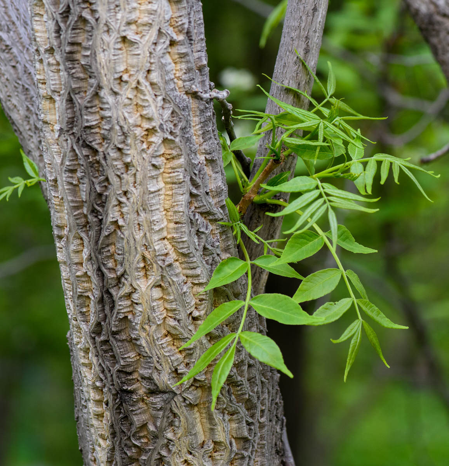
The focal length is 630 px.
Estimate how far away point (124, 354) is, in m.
0.66
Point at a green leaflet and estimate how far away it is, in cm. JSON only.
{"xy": [282, 310], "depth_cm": 57.1}
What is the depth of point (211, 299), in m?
0.67
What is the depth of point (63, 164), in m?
0.63
